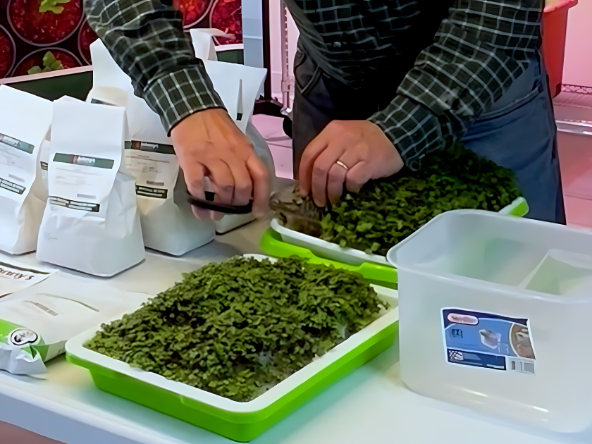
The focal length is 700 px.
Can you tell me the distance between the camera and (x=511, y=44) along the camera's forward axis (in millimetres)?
945

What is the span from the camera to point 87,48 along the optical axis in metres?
1.72

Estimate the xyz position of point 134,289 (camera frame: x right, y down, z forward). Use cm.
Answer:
(-21, 9, 90)

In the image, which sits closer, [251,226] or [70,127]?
[70,127]

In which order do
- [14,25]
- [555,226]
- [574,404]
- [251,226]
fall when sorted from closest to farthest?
[574,404] → [555,226] → [251,226] → [14,25]

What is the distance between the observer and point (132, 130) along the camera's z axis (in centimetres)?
105

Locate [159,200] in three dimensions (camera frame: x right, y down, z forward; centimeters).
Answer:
(-19, -3, 99)

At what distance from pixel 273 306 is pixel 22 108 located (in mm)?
557

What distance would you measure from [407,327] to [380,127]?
36cm

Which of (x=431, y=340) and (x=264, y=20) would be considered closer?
(x=431, y=340)

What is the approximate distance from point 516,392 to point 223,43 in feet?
4.92

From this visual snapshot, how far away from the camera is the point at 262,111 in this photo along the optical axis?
2.87 metres

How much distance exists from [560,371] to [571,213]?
6.65 ft

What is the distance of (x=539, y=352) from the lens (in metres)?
0.62

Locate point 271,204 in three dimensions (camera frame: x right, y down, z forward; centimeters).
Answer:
(-4, -3, 100)

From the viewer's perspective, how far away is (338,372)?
0.68m

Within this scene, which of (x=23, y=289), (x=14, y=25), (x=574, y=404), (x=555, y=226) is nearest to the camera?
(x=574, y=404)

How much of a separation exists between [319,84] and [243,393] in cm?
80

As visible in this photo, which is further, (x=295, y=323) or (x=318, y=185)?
(x=318, y=185)

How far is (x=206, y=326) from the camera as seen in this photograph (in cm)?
67

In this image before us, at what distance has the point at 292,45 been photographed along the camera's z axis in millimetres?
3072

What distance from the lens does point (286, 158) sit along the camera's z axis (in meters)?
2.71

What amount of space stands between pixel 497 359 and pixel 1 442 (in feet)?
2.62
